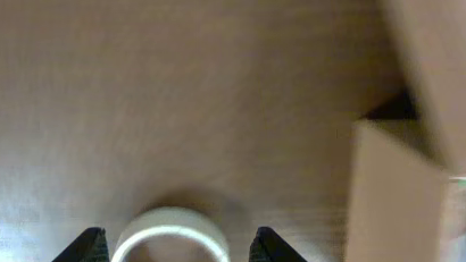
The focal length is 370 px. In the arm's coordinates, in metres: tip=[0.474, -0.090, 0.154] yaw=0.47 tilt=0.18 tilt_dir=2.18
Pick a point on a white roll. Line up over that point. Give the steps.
White roll: pixel (179, 222)
Spot straight below the gripper: (190, 97)
Offset right in the picture ≈ -0.006 m
Offset up in the picture ≈ -0.088 m
Picture right, in the arm's axes = (cos(yaw), sin(yaw)) = (cos(0.47), sin(0.47)) = (0.892, 0.453)
Picture up, in the arm's axes = (-sin(yaw), cos(yaw)) = (-0.453, 0.892)
Move = offset right × picture right + offset up × picture up = -0.006 × (0.892, 0.453) + (-0.088) × (-0.453, 0.892) = (0.035, -0.081) m
Target = tip + move = (0.474, -0.090) + (0.035, -0.081) = (0.509, -0.171) m
Length of the move = √(0.035² + (-0.081)²) = 0.088 m
Lined up before the move (within 0.02 m)? 0.088 ≥ 0.02, so no
